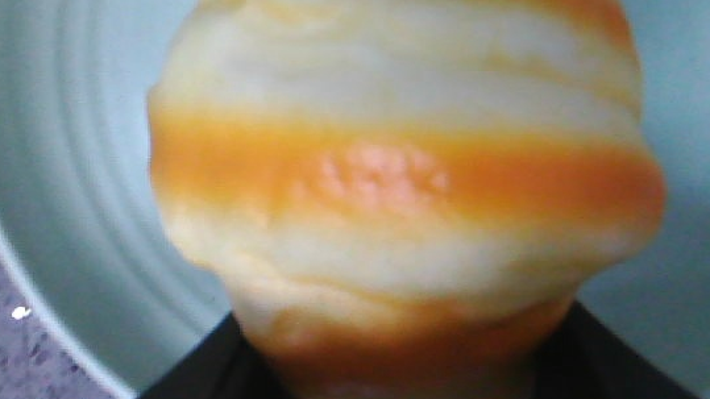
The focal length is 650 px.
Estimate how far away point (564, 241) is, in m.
0.07
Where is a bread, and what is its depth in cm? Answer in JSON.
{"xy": [407, 113], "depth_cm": 7.0}
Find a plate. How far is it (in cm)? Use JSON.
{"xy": [52, 113], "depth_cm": 15.5}
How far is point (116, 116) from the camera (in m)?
0.16
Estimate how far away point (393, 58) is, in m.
0.07
